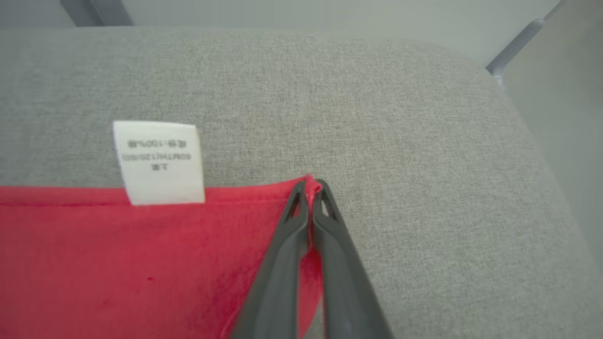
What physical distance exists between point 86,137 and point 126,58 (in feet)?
0.235

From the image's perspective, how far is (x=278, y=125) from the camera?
0.151 metres

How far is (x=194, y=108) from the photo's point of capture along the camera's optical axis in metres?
0.147

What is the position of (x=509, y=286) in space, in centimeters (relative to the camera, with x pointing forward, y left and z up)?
(13.1, -12.2, -6.9)

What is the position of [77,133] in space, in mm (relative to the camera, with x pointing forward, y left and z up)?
(128, 128, 20)

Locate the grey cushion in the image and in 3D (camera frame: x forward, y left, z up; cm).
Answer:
(377, 93), at (18.0, -5.9, 5.9)

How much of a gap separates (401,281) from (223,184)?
108 mm

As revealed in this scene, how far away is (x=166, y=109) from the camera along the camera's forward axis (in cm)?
14.4

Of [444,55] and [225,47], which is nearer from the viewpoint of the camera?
[225,47]

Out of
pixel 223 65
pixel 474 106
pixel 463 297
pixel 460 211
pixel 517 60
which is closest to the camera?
pixel 463 297

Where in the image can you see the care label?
(158, 162)

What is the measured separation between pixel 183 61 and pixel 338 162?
0.134 meters

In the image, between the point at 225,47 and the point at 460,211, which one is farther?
the point at 225,47

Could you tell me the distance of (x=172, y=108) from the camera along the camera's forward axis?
0.145 meters

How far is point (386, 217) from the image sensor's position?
135 millimetres

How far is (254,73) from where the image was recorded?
170 mm

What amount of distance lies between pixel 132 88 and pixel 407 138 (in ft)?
0.619

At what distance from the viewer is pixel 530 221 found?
15.5 centimetres

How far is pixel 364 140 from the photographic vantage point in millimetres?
156
